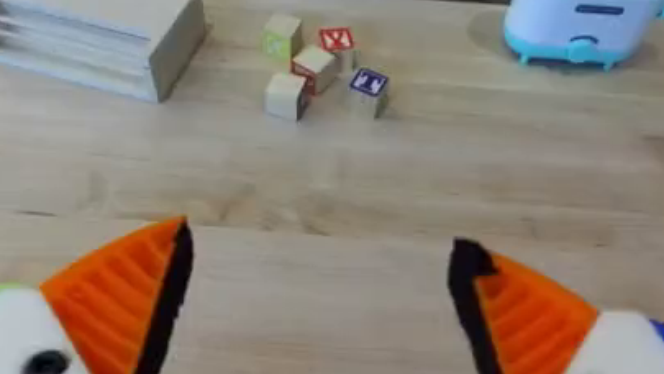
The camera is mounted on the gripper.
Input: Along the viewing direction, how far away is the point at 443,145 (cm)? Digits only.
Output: 54.9
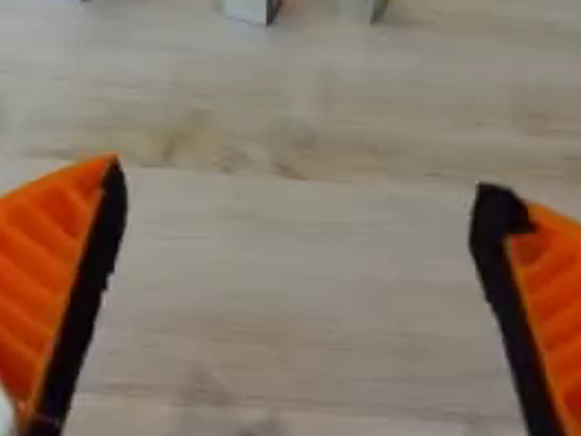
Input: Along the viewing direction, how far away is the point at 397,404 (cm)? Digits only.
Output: 42.2
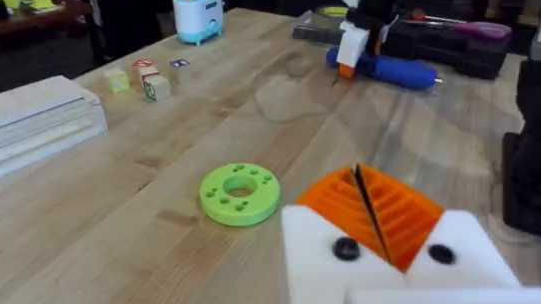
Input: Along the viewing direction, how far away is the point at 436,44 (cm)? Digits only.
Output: 72.6
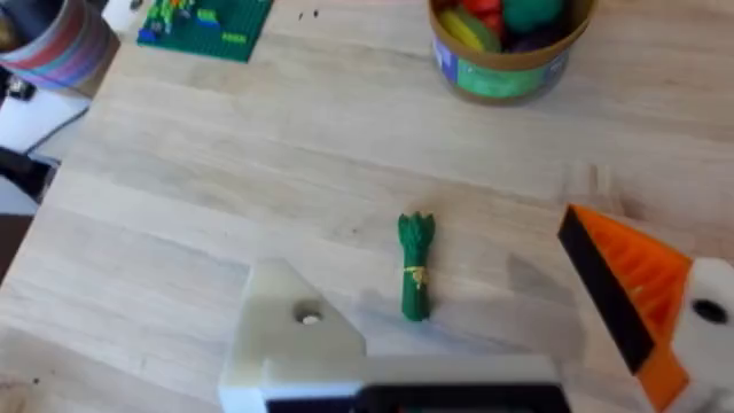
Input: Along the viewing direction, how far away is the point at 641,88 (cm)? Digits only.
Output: 40.6
